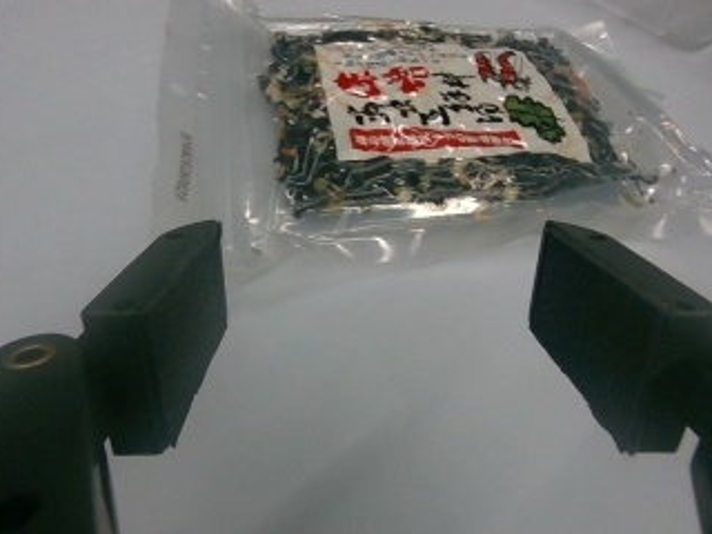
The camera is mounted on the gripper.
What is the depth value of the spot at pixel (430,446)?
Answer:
Estimated at 14.9 centimetres.
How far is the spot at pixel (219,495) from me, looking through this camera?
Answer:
Maybe 13.4 centimetres.
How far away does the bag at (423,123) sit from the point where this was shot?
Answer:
Approximately 22.0 centimetres.
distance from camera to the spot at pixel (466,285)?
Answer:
The camera is 18.9 centimetres from the spot at pixel (466,285).
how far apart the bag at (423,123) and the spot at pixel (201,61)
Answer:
Best guess: 13.3 centimetres.
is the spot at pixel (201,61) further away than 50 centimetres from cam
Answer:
No.
